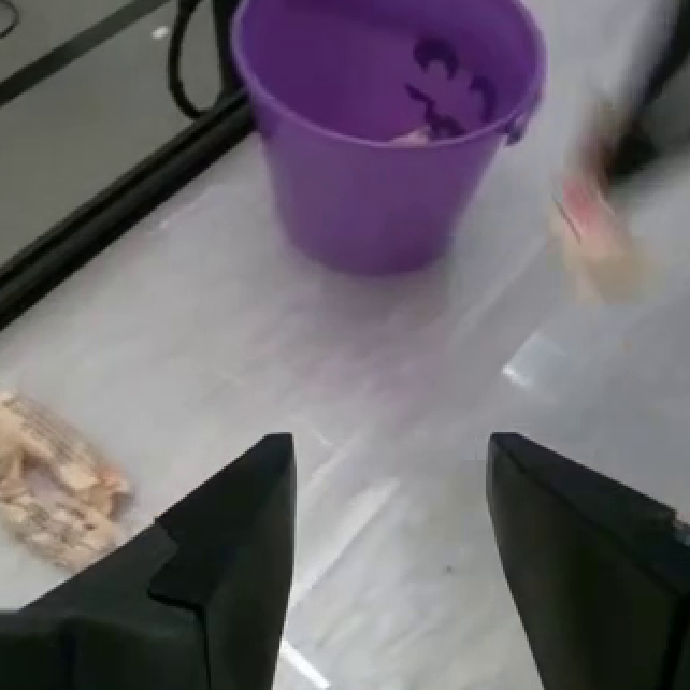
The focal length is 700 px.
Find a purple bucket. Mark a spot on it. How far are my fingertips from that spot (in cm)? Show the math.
Where the fingertips would meet: at (393, 477), depth ~ 11.0 cm
Purple bucket: at (387, 48), depth ~ 40.5 cm
Ahead = object depth - fingertip depth = 40.5 - 11.0 = 29.5 cm
Right of the fingertips ~ 2.5 cm
Down from the fingertips ~ -19.8 cm
Distance = sqrt(ahead**2 + right**2 + down**2) = sqrt(29.5**2 + 2.5**2 + (-19.8)**2) = 35.6 cm
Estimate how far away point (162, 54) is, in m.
1.742
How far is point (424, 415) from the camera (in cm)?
36.0
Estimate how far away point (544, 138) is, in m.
0.458
